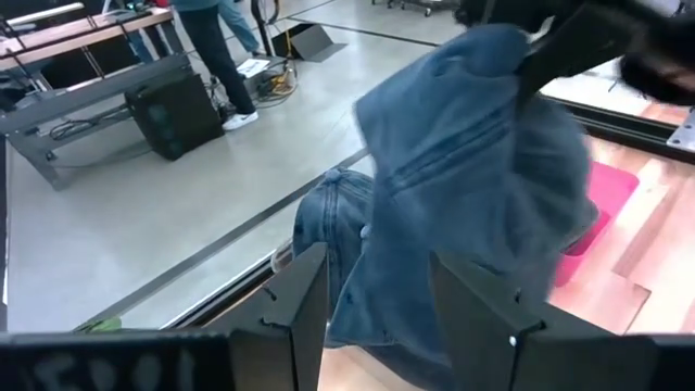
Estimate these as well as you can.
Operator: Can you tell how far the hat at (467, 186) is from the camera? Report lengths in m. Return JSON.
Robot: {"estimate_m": 0.165}
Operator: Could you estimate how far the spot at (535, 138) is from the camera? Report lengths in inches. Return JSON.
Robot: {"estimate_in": 6.6}
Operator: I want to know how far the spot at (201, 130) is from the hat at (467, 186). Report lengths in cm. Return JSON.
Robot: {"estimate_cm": 265.5}
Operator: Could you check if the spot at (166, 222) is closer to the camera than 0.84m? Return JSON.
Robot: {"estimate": false}
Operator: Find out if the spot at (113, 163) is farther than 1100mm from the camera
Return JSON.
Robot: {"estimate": true}
